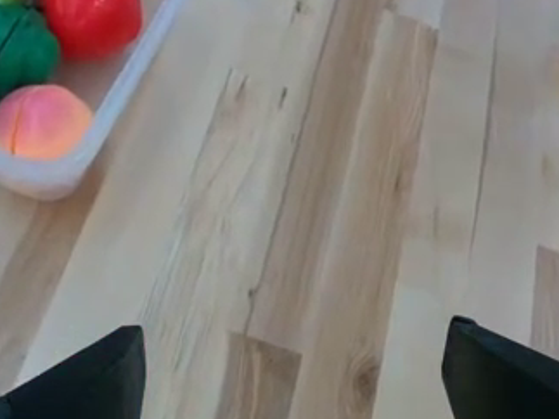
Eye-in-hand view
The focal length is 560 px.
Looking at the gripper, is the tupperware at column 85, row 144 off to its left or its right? The tupperware at column 85, row 144? left.
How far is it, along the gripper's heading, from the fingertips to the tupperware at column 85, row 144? About 0.145 metres along the axis.
